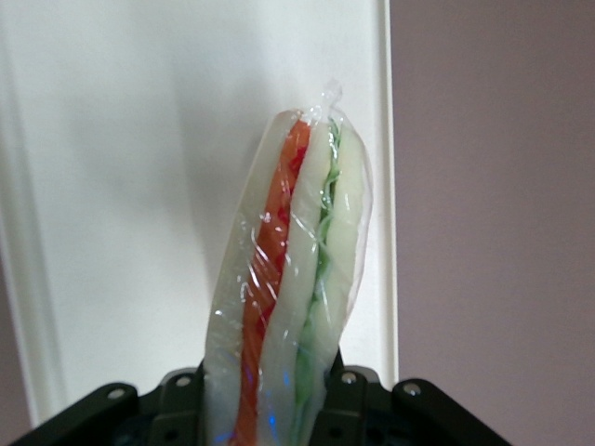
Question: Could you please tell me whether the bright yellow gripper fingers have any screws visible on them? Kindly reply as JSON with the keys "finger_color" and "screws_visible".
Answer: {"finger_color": "black, not bright yellow", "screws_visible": true}

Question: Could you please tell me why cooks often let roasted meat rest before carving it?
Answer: Resting helps the meat keep more of its juices when it is cut.

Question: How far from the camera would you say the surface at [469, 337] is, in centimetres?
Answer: 28.3 cm.

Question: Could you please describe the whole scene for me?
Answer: A sandwich in clear wrapping, with red-orange and green filling between pale slices, is between the black fingers of a gripper. Behind it is a white tray with a raised rim. The tray rests on a plain mauve-brown surface.

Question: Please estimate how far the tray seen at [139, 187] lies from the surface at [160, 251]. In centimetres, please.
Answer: 4.7 cm.

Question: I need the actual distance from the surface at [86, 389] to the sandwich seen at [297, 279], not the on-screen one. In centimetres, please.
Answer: 23.3 cm.

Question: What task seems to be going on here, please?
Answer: Picking or placing a wrapped sandwich

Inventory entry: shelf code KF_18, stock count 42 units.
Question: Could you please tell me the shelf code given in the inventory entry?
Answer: KF_18

